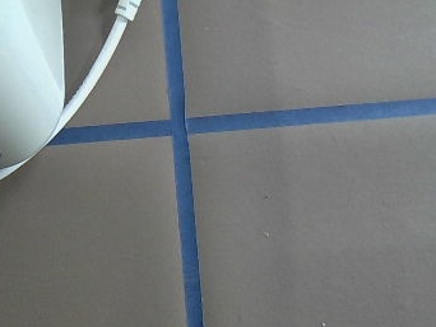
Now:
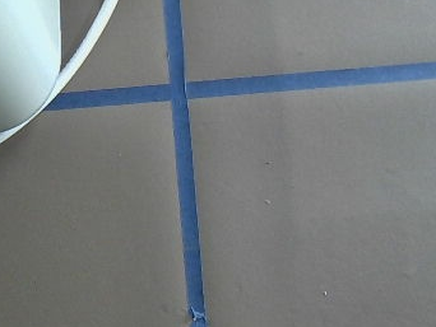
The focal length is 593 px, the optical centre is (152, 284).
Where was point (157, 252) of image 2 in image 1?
[158, 284]
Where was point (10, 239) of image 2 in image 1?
[14, 271]
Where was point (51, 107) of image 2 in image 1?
[55, 142]
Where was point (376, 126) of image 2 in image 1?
[373, 161]
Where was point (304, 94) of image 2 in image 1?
[301, 130]
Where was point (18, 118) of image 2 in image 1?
[22, 155]
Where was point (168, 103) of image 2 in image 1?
[169, 138]
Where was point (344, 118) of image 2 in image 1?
[341, 153]
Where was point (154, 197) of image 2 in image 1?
[155, 230]
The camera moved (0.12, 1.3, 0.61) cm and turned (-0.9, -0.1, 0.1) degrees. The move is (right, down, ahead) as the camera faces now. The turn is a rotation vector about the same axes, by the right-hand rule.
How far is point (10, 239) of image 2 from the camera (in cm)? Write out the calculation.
In image 1: (14, 271)
Lens distortion: small
With the camera's turn undone = (14, 271) rotated by (0.9, 0.1, -0.1) degrees = (15, 262)
Parallax in y = 262 - 239 = 23 px
Pixels from centre = 262 - 284 = -22 px
Depth = (focal length × move down - pixels from centre × move ahead) / parallax = (593 × 1.3 - (-22) × 0.61) / 23 = (770.9 - (-13.42)) / 23 = 784.32 / 23 = 34.1 cm
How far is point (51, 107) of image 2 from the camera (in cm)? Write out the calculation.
In image 1: (55, 142)
Lens distortion: small
With the camera's turn undone = (55, 142) rotated by (0.9, 0.1, -0.1) degrees = (55, 132)
Parallax in y = 132 - 107 = 25 px
Pixels from centre = 132 - 284 = -152 px
Depth = (focal length × move down - pixels from centre × move ahead) / parallax = (593 × 1.3 - (-152) × 0.61) / 25 = (770.9 - (-92.72)) / 25 = 863.62 / 25 = 34.5 cm
